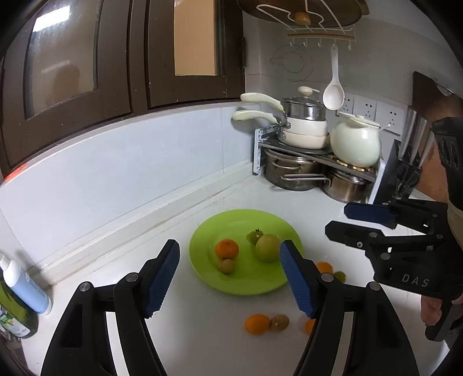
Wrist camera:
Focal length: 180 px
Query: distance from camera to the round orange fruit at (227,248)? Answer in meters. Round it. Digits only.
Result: 0.31
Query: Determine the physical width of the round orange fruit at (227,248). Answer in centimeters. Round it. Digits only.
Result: 4
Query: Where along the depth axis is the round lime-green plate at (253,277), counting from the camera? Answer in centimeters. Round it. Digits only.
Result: 28
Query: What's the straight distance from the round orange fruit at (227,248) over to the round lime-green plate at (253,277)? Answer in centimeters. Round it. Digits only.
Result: 7
